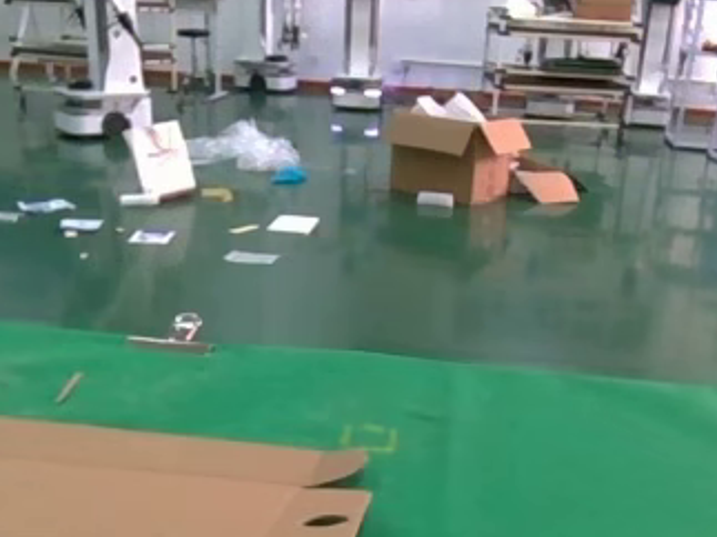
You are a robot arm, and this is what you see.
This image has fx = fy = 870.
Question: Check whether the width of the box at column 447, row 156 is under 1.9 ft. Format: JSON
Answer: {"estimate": true}

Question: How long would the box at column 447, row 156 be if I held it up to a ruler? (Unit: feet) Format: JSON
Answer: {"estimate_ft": 1.9}

